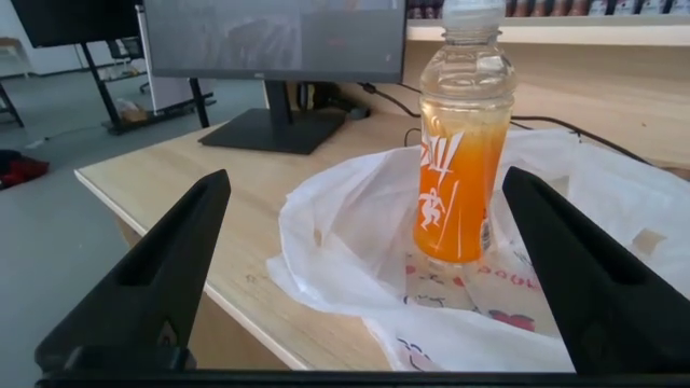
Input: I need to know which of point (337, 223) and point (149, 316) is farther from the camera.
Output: Point (337, 223)
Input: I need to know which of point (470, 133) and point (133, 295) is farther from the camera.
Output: Point (470, 133)
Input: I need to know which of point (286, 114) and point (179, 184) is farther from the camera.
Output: Point (286, 114)
